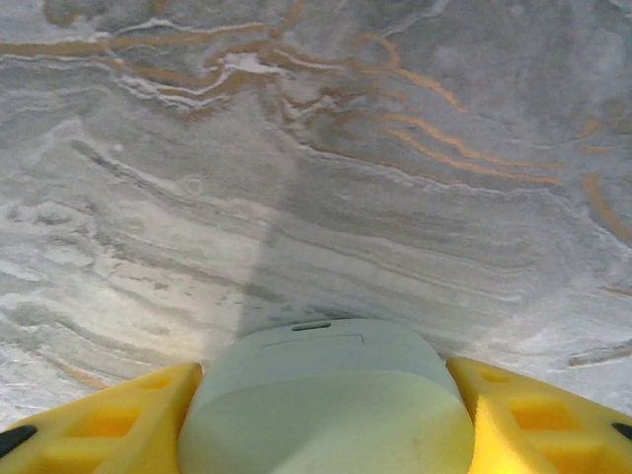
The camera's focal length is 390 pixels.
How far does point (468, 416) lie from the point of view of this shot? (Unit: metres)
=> About 0.066 metres
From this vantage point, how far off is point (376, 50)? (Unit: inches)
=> About 3.0 inches
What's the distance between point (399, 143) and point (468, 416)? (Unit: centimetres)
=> About 5.4 centimetres
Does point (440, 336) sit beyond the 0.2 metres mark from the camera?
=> No
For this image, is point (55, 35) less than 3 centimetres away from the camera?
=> No
